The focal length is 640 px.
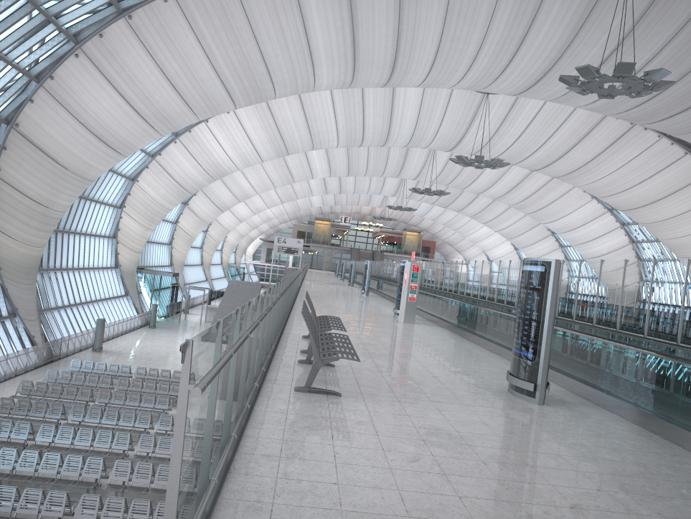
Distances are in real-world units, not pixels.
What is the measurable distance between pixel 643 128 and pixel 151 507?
136ft

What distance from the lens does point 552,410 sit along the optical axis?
7.90m

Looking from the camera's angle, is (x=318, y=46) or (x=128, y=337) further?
(x=128, y=337)

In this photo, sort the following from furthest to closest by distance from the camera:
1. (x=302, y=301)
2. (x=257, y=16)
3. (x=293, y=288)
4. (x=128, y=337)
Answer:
(x=128, y=337)
(x=257, y=16)
(x=302, y=301)
(x=293, y=288)

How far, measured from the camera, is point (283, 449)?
4942 millimetres

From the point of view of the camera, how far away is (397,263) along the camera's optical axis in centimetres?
4220

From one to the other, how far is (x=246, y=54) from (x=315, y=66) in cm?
360

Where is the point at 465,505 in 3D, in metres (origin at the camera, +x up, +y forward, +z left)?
(-1.62, 4.18, -0.79)

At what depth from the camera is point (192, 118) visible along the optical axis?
106ft

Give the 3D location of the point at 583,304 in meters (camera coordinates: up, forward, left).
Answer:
(-0.93, 13.23, -4.96)

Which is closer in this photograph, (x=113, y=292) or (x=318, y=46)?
(x=318, y=46)

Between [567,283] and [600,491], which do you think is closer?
[600,491]

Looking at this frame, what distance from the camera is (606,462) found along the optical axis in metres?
5.70

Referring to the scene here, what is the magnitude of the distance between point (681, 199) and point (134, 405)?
4235 centimetres

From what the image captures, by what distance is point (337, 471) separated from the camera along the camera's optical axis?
4565 mm

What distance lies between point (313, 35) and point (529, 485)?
2606cm

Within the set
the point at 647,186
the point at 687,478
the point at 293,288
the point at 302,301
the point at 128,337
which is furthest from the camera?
the point at 647,186

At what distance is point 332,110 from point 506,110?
12.2 m

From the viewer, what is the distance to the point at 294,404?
6.51 metres

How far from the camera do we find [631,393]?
802 cm

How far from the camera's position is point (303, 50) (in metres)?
28.8

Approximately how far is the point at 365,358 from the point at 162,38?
2074 cm

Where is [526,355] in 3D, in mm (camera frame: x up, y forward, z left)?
(-1272, 8403, -2390)
